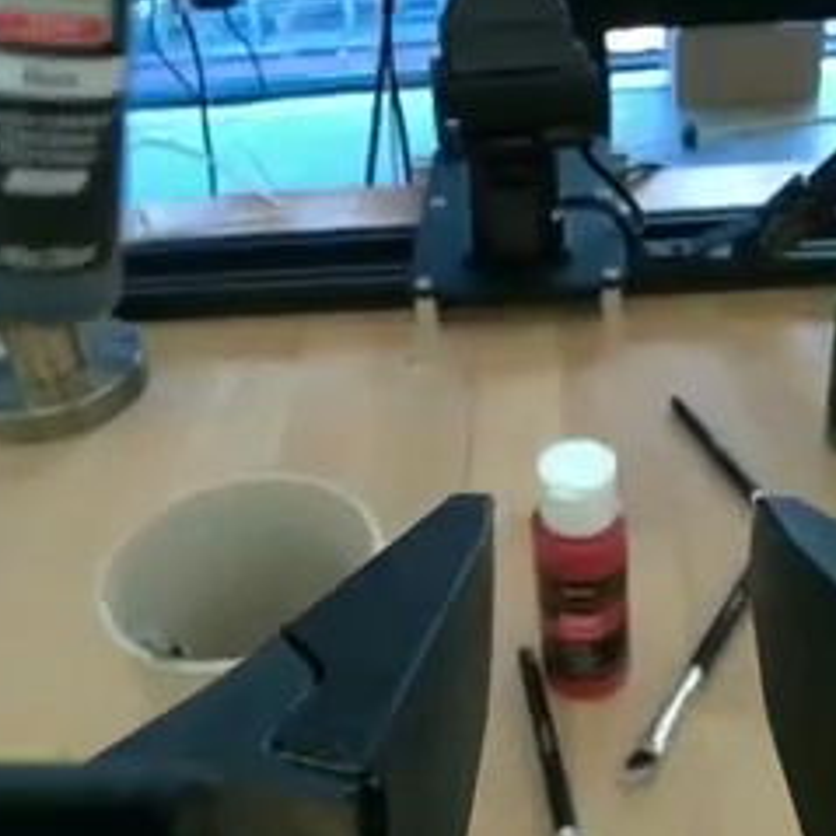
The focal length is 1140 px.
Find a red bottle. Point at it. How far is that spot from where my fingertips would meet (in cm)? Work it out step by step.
Where the fingertips would meet: at (619, 545), depth ≈ 11.0 cm
Red bottle: at (578, 564), depth ≈ 38.4 cm
Forward = object depth - fingertip depth = 38.4 - 11.0 = 27.4 cm
Right of the fingertips ≈ 1.2 cm
Down from the fingertips ≈ 5.5 cm
Straight-line distance = sqrt(forward^2 + right^2 + down^2) = sqrt(27.4^2 + 1.2^2 + 5.5^2) = 28.0 cm
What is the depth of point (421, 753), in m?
0.07
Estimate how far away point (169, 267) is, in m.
0.71
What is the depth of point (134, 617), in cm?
33.8
